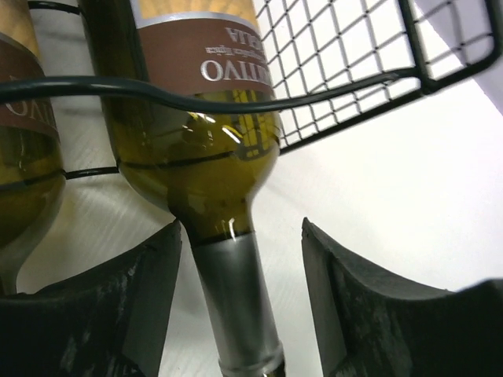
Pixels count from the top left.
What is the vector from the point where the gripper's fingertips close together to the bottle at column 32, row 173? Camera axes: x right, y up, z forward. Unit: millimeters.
-58, 25, -61
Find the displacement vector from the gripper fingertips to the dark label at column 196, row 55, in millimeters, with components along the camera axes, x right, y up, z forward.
-14, 67, -41
